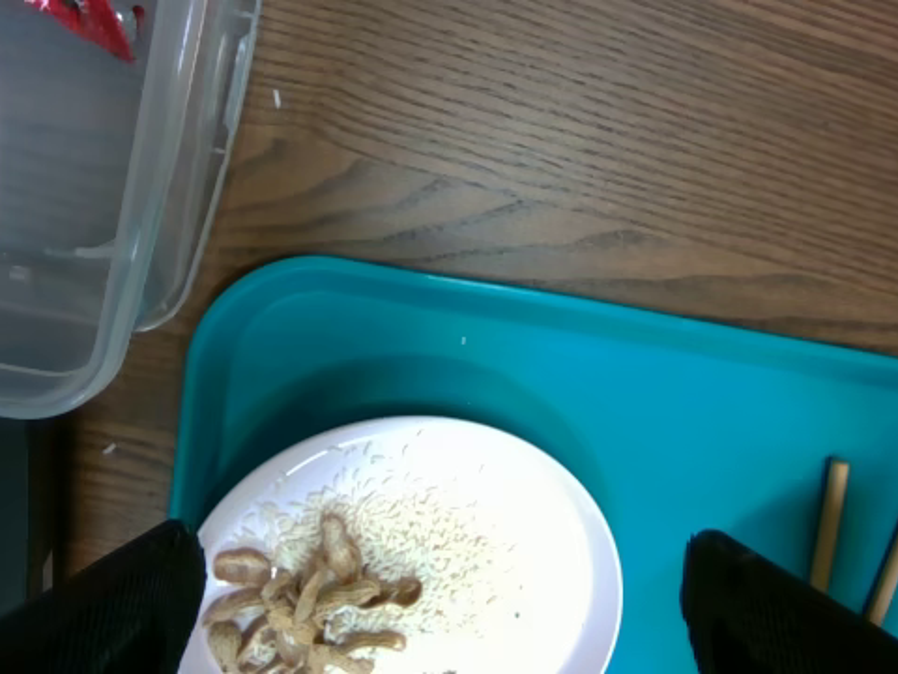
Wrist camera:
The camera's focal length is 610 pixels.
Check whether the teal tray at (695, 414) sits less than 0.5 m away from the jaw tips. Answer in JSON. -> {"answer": true}
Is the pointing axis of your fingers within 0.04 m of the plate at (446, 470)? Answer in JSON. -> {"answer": false}
